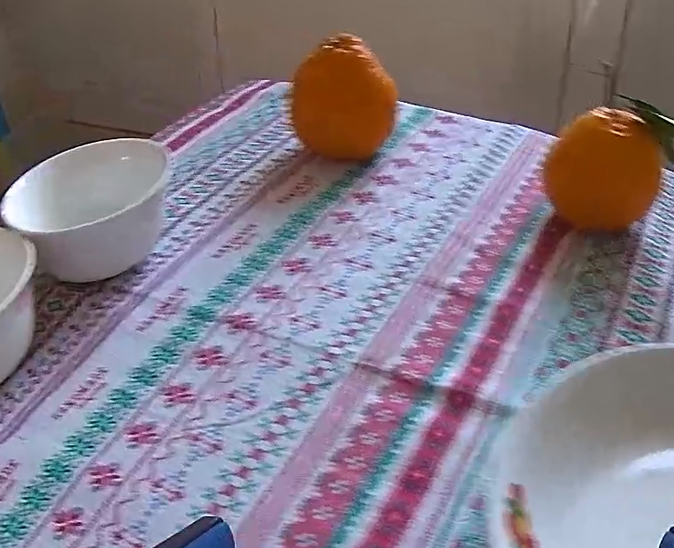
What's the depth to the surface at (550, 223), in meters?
0.423 m or so.
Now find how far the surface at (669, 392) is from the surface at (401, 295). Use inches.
I get 6.2 in.
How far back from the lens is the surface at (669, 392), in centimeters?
Its depth is about 26.1 cm.
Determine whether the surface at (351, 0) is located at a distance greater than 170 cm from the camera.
no
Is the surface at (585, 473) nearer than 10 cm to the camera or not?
no
